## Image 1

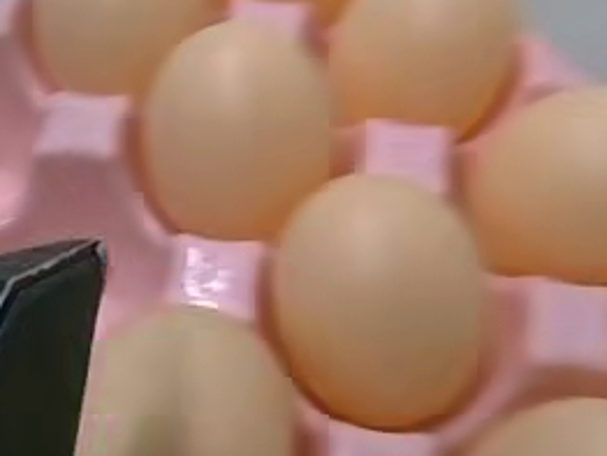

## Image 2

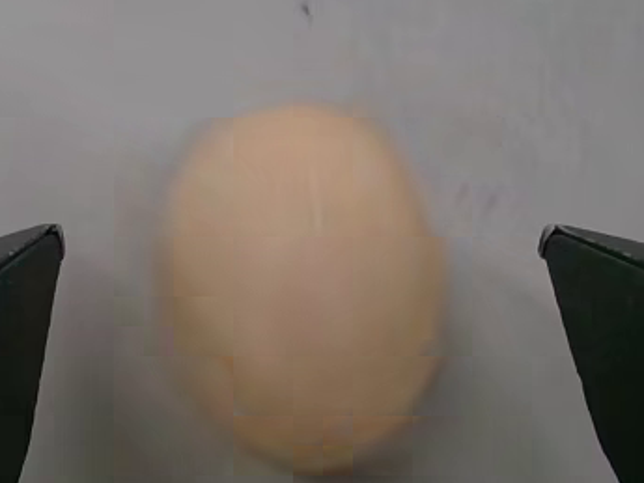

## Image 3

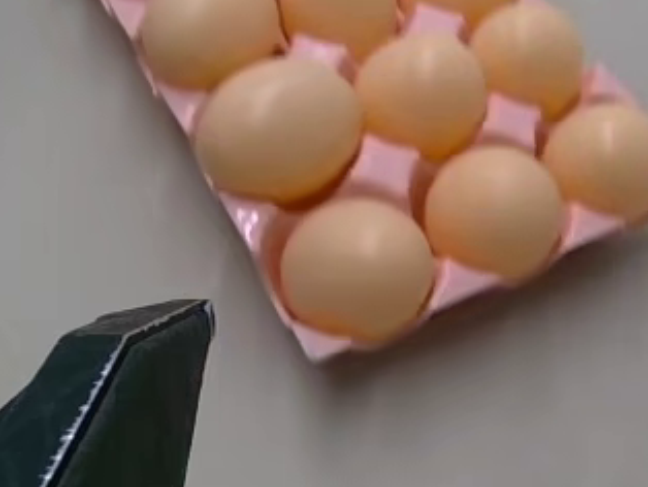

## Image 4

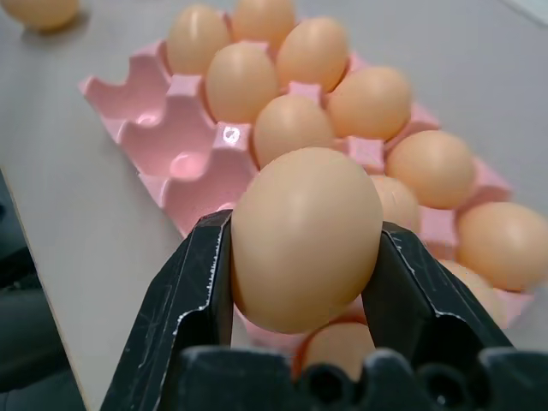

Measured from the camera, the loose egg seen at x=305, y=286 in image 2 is 3.5 inches away.
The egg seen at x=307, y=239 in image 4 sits 2.8 inches from the camera.
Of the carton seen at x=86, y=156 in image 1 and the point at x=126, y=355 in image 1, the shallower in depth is the point at x=126, y=355 in image 1.
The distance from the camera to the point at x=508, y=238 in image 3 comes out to 8.7 inches.
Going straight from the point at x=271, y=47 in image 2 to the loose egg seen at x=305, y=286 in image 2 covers 2.4 inches.
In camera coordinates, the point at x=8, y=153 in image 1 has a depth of 8.1 inches.
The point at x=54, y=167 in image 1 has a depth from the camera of 7.2 inches.
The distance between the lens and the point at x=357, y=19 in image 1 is 7.6 inches.
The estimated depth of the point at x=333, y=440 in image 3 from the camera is 8.4 inches.
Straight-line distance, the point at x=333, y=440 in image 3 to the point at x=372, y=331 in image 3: 1.2 inches.
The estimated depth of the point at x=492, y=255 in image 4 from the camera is 5.5 inches.
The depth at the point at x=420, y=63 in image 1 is 7.5 inches.
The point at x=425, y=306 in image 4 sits 2.4 inches from the camera.
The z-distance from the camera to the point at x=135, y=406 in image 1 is 5.3 inches.
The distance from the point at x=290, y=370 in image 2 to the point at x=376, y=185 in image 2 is 1.1 inches.
